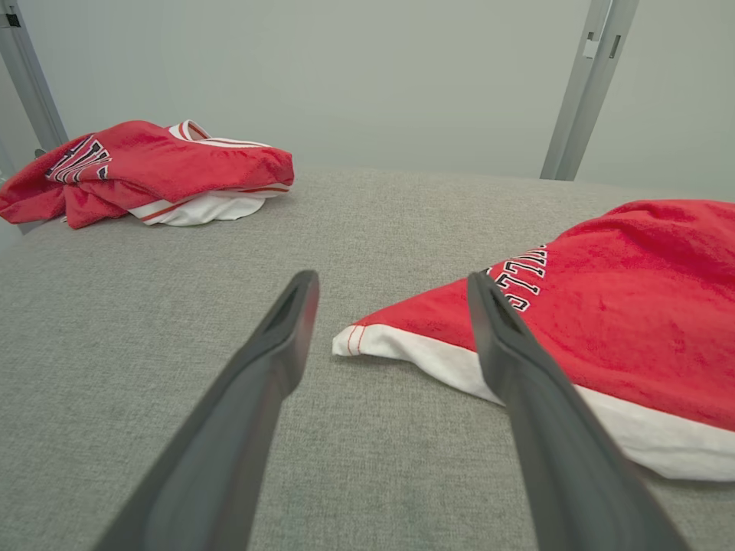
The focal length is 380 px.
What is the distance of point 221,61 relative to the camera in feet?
2.103

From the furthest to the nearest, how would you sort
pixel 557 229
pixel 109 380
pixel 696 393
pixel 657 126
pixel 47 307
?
pixel 657 126
pixel 557 229
pixel 47 307
pixel 109 380
pixel 696 393

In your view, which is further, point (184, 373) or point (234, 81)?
point (234, 81)

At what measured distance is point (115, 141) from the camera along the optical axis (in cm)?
33.9

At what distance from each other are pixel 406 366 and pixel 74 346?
7.53 inches

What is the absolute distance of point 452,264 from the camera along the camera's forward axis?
276 millimetres

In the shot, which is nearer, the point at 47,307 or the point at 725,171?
the point at 47,307

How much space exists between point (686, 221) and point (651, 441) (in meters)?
0.137

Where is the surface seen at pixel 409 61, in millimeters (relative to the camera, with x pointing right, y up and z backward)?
(72, 361, -615)

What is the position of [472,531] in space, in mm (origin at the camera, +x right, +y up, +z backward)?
(43, -104, -152)

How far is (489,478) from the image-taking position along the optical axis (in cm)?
16.6

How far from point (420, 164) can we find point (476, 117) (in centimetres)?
13.1

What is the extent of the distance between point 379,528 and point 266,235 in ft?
0.723

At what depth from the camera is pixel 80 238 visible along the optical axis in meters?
0.310

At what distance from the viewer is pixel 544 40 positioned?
0.577 metres

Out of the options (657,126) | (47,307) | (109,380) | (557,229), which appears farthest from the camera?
(657,126)

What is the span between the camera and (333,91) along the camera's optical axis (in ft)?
2.152

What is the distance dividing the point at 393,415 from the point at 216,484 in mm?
139

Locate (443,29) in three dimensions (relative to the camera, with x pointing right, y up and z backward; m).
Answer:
(0.122, 0.396, -0.581)

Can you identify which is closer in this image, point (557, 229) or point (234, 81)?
point (557, 229)

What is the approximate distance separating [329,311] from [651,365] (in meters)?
0.174

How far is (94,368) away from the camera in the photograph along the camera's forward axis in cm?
20.5

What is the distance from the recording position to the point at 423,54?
1.988ft
